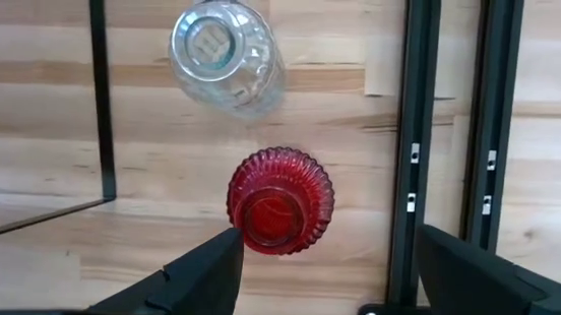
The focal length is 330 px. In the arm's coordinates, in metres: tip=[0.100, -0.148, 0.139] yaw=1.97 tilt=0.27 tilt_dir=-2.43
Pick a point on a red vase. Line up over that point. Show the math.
Red vase: at (279, 200)
Where the gripper would land: (330, 212)
Gap right in the image ≈ -0.022 m
Gap up in the image ≈ 0.007 m
Image right, in the arm's axes = (cos(yaw), sin(yaw)) = (cos(1.97), sin(1.97)) = (-0.389, 0.921)
Image up, in the arm's axes = (-sin(yaw), cos(yaw)) = (-0.921, -0.389)
Move = gap right · image right + gap up · image up = -0.022 · (-0.389, 0.921) + 0.007 · (-0.921, -0.389) = (0.002, -0.023) m
New position = tip + move = (0.100, -0.148) + (0.002, -0.023) = (0.102, -0.171) m
Distance to move = √(0.002² + (-0.023)²) = 0.023 m
Lined up to begin with (within 0.02 m)? 0.023 ≥ 0.02, so no
